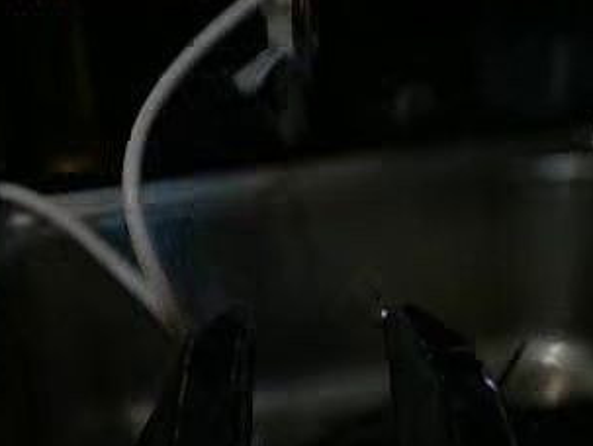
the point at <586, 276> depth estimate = 68.5 centimeters
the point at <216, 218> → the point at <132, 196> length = 17.5 centimeters
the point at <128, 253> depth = 63.0 centimeters
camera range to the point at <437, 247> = 69.7 centimeters
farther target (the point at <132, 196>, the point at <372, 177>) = the point at <372, 177>
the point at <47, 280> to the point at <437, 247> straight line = 32.7 centimeters
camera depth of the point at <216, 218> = 65.0 centimeters
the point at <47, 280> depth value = 59.6 centimeters
